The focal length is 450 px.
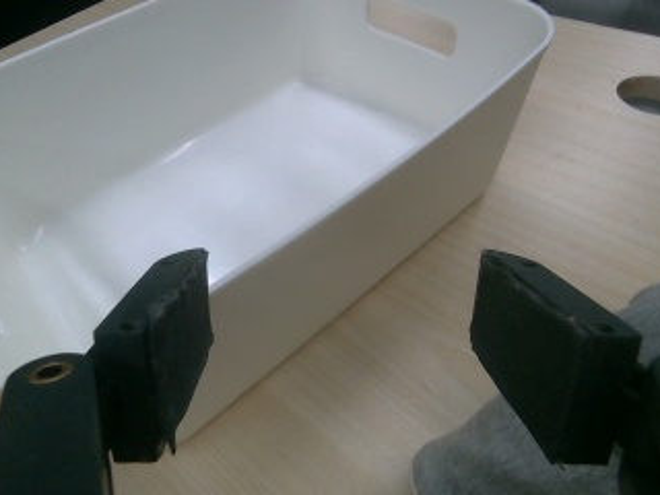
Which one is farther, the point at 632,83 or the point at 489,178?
the point at 632,83

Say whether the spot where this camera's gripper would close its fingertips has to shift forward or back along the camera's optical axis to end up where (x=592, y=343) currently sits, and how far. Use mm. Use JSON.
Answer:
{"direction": "back", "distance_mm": 45}

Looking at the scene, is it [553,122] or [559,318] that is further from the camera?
[553,122]

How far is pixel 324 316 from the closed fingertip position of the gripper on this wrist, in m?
0.101

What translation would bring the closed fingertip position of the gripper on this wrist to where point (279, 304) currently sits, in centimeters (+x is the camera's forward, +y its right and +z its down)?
(5.6, -2.1, 1.5)

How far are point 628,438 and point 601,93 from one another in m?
0.336

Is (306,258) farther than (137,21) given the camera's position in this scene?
No

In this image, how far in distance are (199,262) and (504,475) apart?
0.391 ft

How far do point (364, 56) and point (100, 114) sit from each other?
0.594 feet

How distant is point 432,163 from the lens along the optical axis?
0.616 feet

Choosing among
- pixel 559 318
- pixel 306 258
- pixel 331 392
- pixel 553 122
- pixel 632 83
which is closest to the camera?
pixel 559 318

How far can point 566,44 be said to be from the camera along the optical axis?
38.2 centimetres

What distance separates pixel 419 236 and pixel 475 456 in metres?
0.111

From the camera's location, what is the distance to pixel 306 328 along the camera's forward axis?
0.202 meters

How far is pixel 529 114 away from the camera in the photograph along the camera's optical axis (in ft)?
1.064

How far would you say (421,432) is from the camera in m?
0.191

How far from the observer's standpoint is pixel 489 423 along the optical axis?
150 mm

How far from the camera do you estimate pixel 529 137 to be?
30.8 centimetres

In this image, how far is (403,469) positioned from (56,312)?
19.4cm

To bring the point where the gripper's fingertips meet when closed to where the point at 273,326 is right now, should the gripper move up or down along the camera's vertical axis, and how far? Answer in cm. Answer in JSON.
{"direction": "down", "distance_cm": 2.5}

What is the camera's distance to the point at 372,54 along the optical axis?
1.025 feet

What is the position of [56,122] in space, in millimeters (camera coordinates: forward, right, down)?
(251, -160, -73)

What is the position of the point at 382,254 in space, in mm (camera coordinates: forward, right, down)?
(213, 24, 3)

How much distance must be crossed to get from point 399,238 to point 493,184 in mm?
101

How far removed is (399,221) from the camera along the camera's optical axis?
0.202m

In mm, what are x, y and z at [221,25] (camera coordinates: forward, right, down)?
(294, -73, -148)

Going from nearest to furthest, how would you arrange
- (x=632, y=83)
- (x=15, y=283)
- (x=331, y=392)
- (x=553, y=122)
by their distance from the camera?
1. (x=331, y=392)
2. (x=15, y=283)
3. (x=553, y=122)
4. (x=632, y=83)
